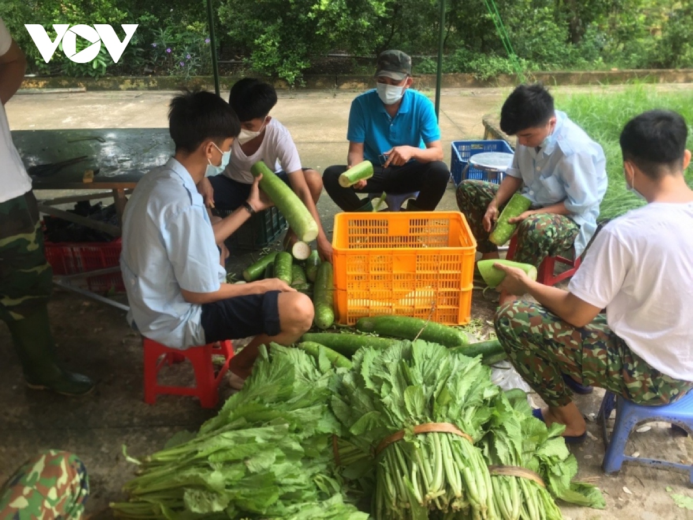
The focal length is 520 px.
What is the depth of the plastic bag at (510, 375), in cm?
316.2
